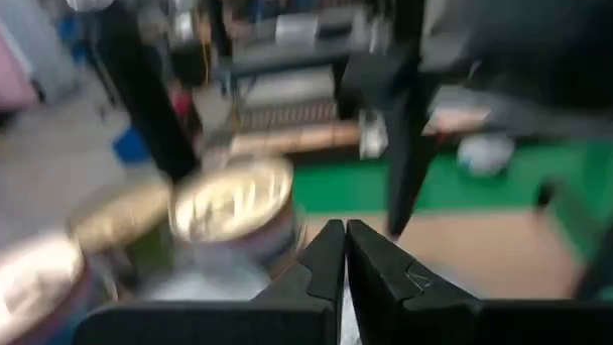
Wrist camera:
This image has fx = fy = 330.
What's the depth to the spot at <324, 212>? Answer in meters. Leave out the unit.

0.54

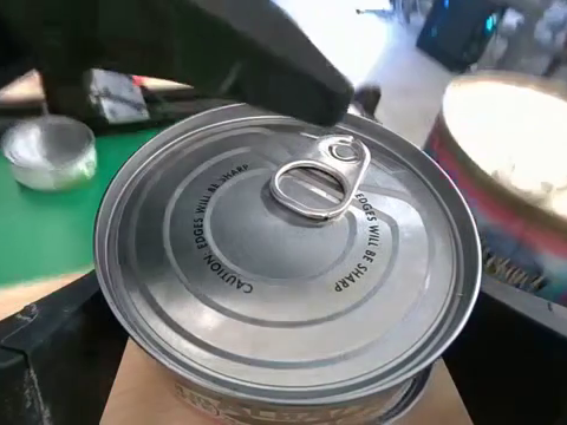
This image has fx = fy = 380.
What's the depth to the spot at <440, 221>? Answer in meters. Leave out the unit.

0.09

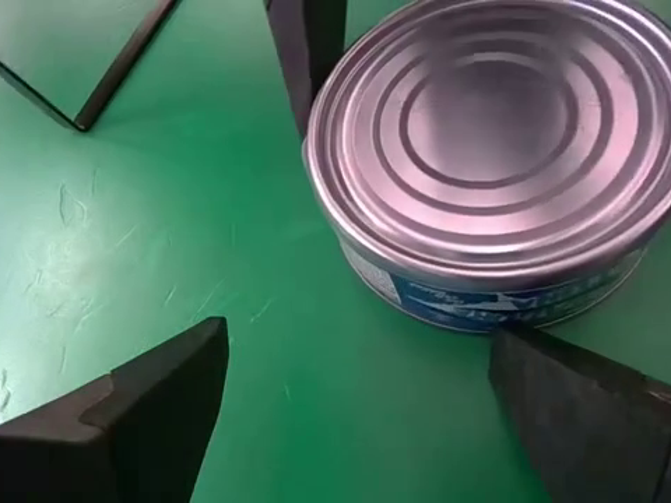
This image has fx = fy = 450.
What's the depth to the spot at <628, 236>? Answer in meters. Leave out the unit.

0.07

